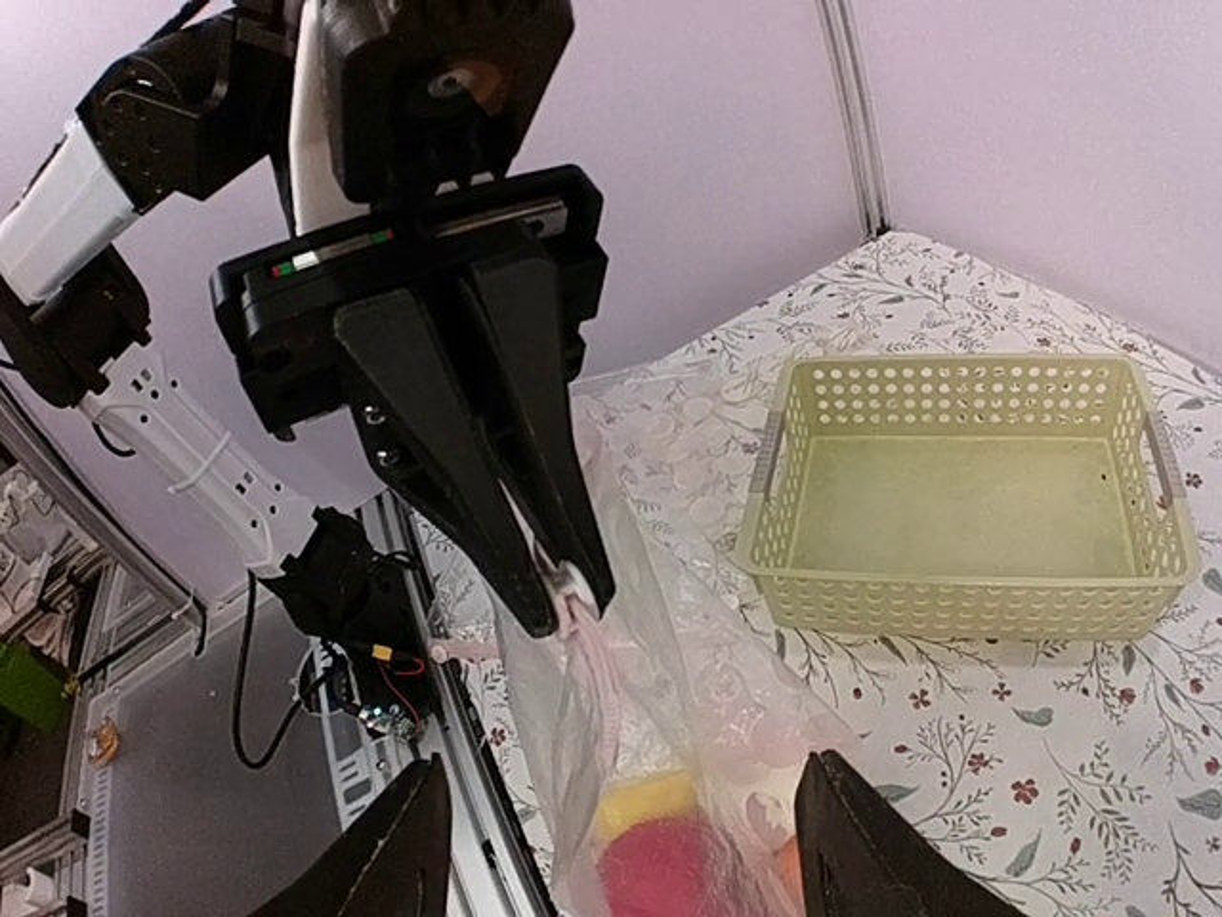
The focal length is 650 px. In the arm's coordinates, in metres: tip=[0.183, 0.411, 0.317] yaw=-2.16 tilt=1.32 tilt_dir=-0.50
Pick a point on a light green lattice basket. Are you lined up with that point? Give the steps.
Light green lattice basket: at (940, 495)
Going straight down, the gripper lands: below the image
Offset right in the image ≈ 0.164 m
Offset up in the image ≈ 0.293 m
Image right, in the arm's axes = (cos(yaw), sin(yaw)) = (cos(-2.16), sin(-2.16)) = (-0.556, -0.831)
Image up, in the arm's axes = (-sin(yaw), cos(yaw)) = (0.831, -0.556)
Move = offset right × image right + offset up × image up = 0.164 × (-0.556, -0.831) + 0.293 × (0.831, -0.556) = (0.152, -0.299) m
Target = tip + move = (0.183, 0.411) + (0.152, -0.299) = (0.335, 0.112) m
Distance to move = √(0.152² + (-0.299)²) = 0.335 m
Lined up (within 0.02 m)? 0.335 ≥ 0.02, so no
